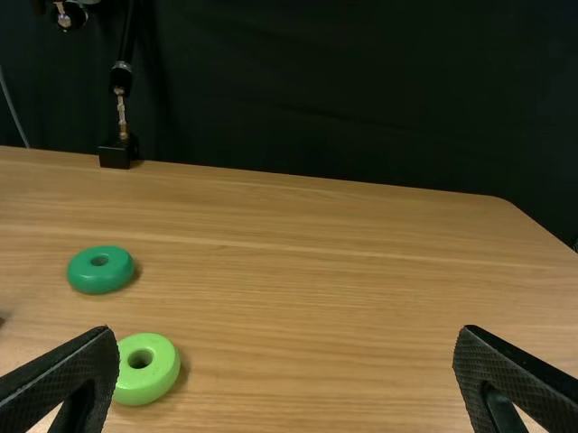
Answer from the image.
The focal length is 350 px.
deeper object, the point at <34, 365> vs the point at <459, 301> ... The point at <459, 301>.
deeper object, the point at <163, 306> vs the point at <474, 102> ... The point at <474, 102>.
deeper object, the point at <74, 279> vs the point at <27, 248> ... The point at <27, 248>.
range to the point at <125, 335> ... 28.7 cm.
